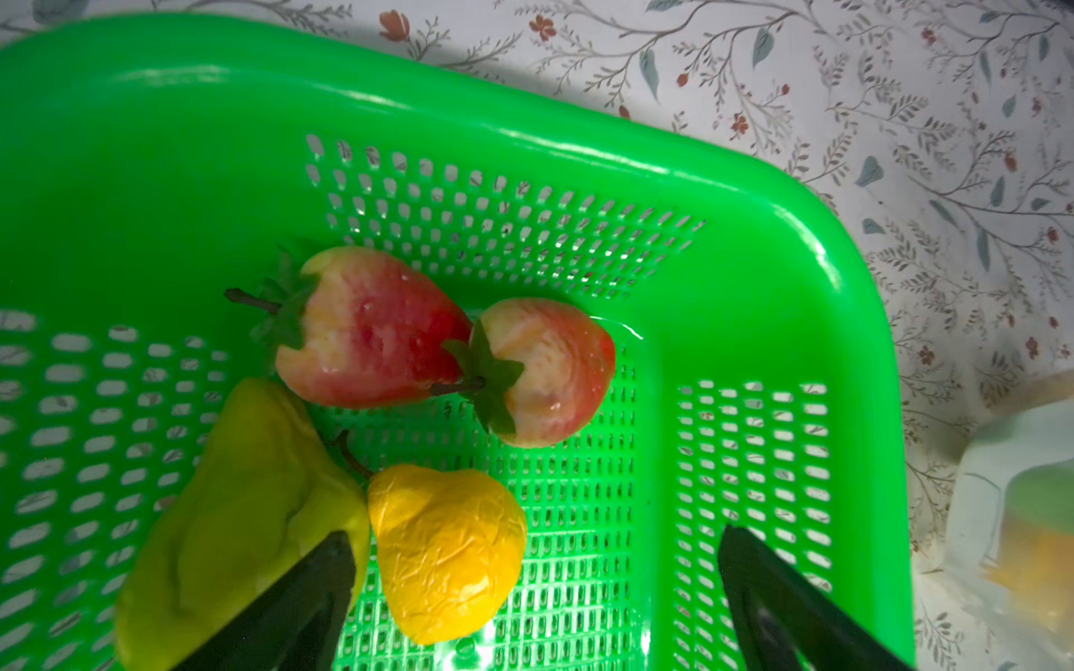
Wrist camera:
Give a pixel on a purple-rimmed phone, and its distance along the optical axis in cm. purple-rimmed phone not found
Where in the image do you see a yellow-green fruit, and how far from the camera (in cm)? <232, 510>, 11.0 cm
